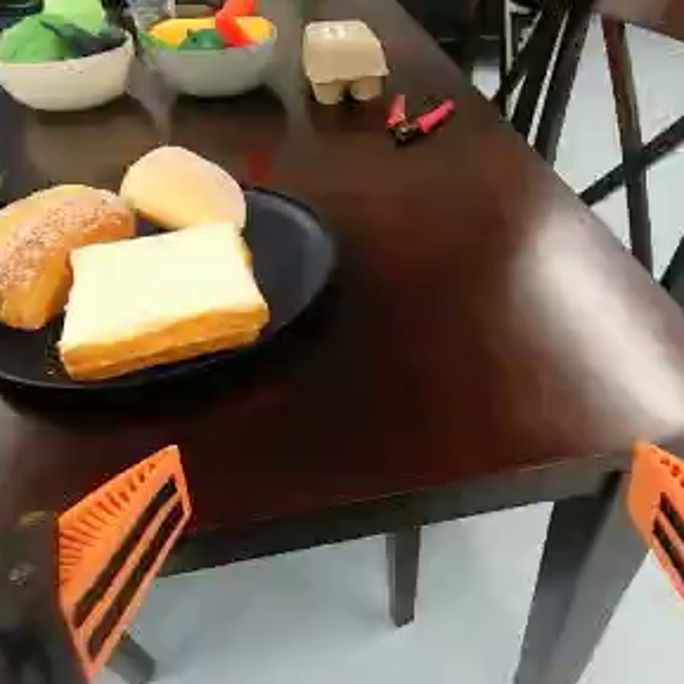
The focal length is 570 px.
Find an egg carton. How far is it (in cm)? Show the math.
Location: (344, 60)
Opposite edges: (301, 66), (383, 56)
Apparent size = sqrt((383 - 301)^2 + (66 - 56)^2) = 83 px
Physical size: about 10.0 cm
Distance = focal length * physical size / apparent size = 570 * 10.0 / 83 = 68.7 cm
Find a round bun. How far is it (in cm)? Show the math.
Location: (185, 185)
Opposite edges: (121, 184), (242, 191)
Apparent size = sqrt((242 - 121)^2 + (191 - 184)^2) = 121 px
Physical size: about 9.3 cm
Distance = focal length * physical size / apparent size = 570 * 9.3 / 121 = 43.8 cm
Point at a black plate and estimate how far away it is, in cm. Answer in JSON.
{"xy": [297, 261], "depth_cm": 43.2}
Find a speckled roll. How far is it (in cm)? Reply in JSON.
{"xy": [34, 256], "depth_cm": 36.5}
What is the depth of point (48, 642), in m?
0.113
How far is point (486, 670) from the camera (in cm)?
87.1
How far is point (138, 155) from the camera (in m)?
0.600
